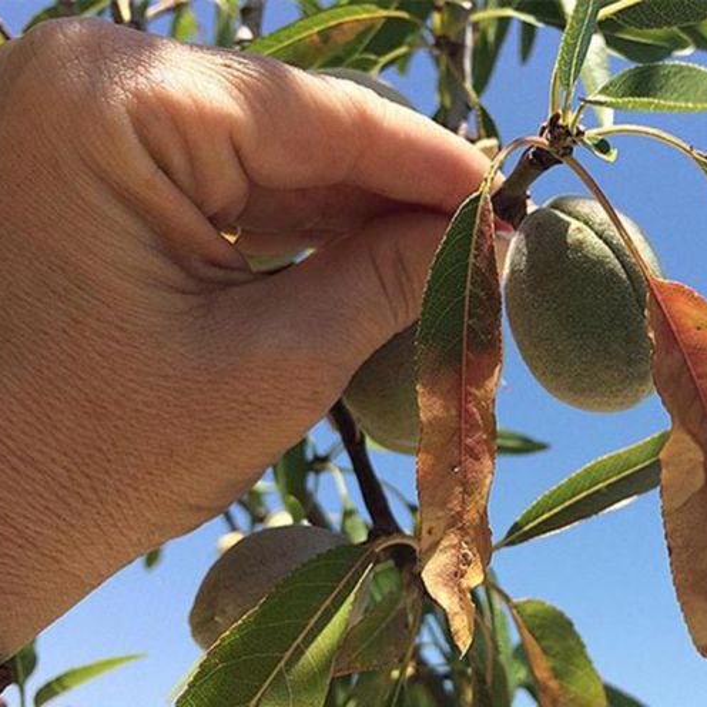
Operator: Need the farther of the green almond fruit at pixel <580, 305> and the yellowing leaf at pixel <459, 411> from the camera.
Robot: green almond fruit
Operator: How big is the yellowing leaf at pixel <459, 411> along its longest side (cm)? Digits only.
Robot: 7.0
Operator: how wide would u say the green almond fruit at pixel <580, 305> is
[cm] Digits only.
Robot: 3.1
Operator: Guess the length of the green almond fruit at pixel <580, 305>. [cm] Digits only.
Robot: 4.3
